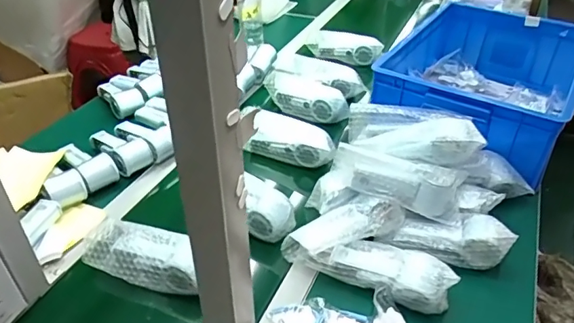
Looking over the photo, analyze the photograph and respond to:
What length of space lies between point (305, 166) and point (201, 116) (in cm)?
60.9

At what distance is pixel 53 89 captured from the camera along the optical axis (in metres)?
1.311

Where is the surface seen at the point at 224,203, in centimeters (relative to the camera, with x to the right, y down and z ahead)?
(-4.8, 3.2, 36.5)

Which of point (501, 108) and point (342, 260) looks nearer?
point (342, 260)

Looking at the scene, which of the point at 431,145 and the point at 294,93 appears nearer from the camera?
the point at 431,145

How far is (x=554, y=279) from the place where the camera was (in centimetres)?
126.1

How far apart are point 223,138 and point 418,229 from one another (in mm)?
477

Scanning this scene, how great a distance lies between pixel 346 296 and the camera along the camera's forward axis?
2.213 ft

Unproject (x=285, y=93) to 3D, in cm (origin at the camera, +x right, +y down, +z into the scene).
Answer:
(-0.2, -15.3, 107.0)

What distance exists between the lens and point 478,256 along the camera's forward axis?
687 mm

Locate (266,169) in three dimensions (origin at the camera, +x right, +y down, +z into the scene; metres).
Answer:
(-0.042, 0.017, 0.975)

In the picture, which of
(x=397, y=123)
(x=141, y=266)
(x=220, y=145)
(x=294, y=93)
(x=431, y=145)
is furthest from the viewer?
(x=294, y=93)

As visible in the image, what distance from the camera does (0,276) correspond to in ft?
1.945

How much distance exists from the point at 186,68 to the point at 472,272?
56.7cm

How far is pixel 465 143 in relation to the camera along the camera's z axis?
2.380 ft

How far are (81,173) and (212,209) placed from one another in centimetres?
53.2

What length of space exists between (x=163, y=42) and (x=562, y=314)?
1.188 m

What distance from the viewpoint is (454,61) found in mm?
1118

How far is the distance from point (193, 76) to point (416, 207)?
50.8cm

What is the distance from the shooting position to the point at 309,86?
1.046 m

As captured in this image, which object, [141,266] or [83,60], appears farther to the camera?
[83,60]

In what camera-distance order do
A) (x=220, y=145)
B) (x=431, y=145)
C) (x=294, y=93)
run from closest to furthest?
(x=220, y=145) → (x=431, y=145) → (x=294, y=93)

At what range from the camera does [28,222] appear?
0.746 m
